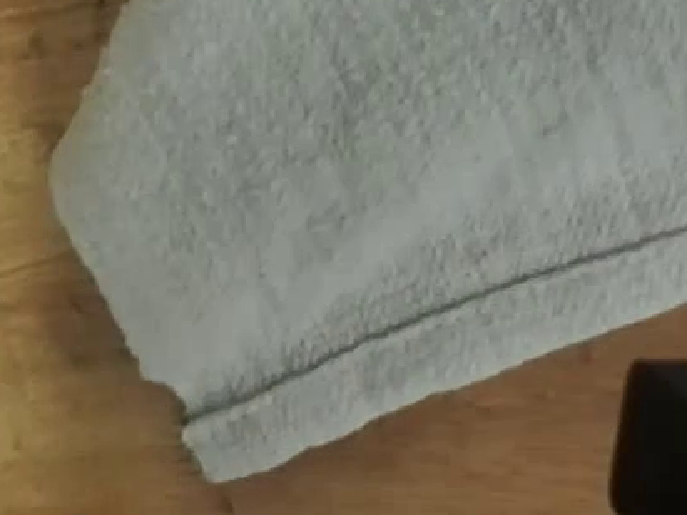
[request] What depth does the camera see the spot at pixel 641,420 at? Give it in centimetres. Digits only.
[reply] 16.7
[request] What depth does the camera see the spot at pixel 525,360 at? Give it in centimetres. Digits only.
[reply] 26.9
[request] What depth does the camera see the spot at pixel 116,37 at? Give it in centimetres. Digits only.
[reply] 22.4
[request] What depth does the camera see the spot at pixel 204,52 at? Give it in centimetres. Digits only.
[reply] 22.2
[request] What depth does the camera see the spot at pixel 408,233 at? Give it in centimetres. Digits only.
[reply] 24.9
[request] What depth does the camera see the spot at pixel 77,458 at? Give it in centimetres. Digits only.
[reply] 26.9
